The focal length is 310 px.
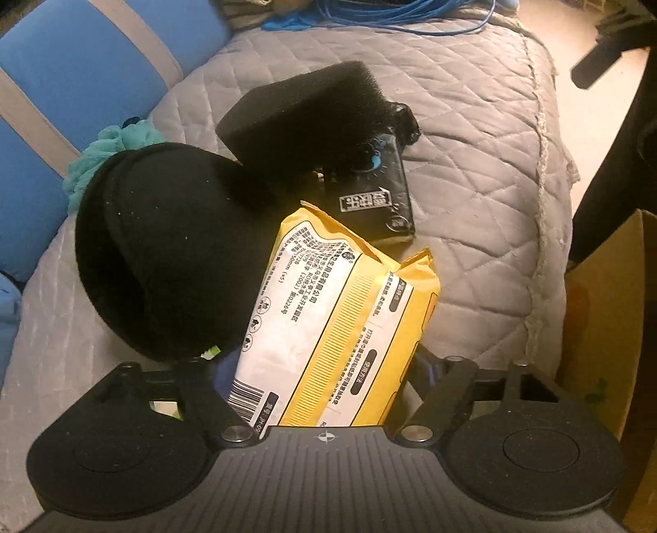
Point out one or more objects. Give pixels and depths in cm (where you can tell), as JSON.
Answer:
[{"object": "black foam wedge", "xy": [304, 119], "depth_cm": 14.0}, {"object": "black packet", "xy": [370, 201], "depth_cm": 16.7}, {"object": "grey quilted bed", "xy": [472, 144], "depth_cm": 20.8}, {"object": "cardboard box", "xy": [608, 328]}, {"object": "yellow wipes pack", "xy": [329, 328], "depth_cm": 11.5}, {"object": "round black cushion", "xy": [164, 246], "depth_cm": 13.3}]

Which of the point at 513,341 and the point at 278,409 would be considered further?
the point at 513,341

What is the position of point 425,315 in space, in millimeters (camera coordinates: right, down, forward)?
(43, 18, 126)

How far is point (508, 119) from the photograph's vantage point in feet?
0.719

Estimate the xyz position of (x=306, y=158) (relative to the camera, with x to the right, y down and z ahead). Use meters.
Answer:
(-0.011, -0.063, 0.156)

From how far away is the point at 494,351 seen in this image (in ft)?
0.484

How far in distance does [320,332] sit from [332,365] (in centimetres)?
1.4

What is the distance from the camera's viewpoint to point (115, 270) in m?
0.130

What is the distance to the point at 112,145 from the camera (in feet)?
0.694

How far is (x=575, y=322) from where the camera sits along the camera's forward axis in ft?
0.540

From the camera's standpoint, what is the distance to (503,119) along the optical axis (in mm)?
219

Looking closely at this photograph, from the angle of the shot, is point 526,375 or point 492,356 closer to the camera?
point 526,375

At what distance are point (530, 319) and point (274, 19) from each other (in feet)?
2.029

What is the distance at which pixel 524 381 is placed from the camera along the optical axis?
0.259 ft

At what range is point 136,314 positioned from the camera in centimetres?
14.3

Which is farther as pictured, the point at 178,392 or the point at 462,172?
the point at 462,172

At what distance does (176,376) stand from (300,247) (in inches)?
2.83

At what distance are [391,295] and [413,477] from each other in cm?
8.2
